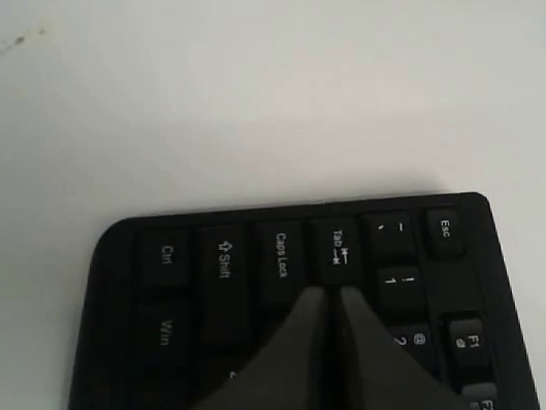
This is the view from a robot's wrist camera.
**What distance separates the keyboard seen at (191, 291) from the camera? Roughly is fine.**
about 0.16 meters

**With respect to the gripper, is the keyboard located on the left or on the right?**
left

